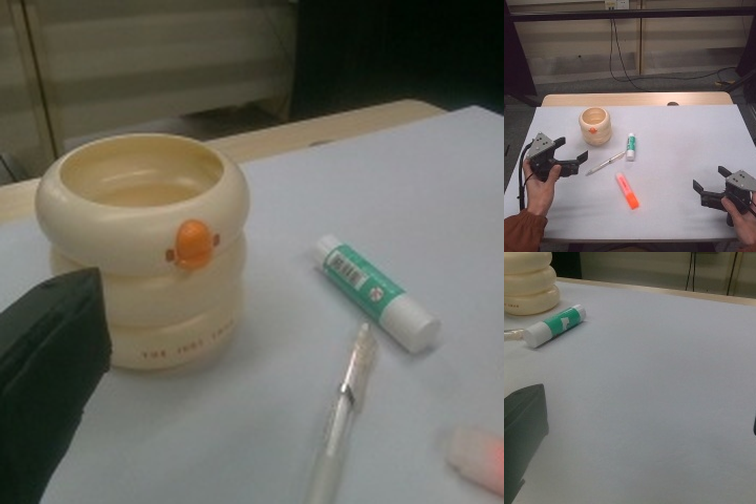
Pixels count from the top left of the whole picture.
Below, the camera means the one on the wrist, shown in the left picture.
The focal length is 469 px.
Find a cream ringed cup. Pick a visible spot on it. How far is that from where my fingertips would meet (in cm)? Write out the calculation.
Where the fingertips would meet: at (303, 289), depth ≈ 11.4 cm
Cream ringed cup: at (145, 248), depth ≈ 19.9 cm
Forward = object depth − fingertip depth = 19.9 − 11.4 = 8.5 cm
Right of the fingertips ≈ -6.0 cm
Down from the fingertips ≈ -1.2 cm
Straight-line distance = √(forward² + right² + down²) = √(8.5² + (-6.0)² + (-1.2)²) = 10.5 cm
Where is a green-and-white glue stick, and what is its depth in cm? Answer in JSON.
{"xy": [375, 294], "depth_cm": 28.4}
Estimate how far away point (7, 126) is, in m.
1.302
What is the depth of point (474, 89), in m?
0.881
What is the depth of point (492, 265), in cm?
35.1
